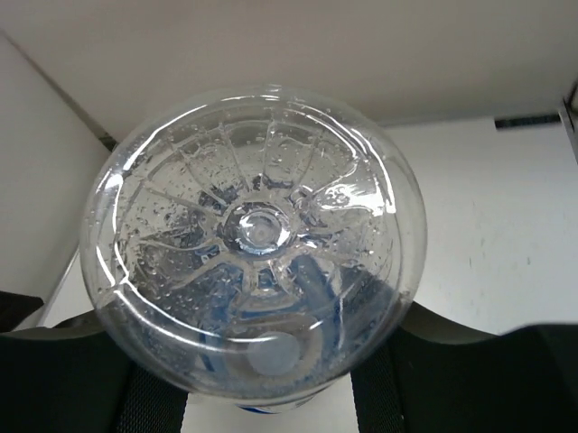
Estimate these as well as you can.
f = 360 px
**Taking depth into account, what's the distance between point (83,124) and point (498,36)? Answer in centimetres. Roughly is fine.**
104 cm

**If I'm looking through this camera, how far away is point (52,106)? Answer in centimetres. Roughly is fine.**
92 cm

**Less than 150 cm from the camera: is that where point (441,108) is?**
yes

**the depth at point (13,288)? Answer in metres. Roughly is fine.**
0.84 m

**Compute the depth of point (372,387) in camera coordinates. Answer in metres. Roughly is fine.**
0.09 m

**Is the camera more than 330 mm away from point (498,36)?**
yes

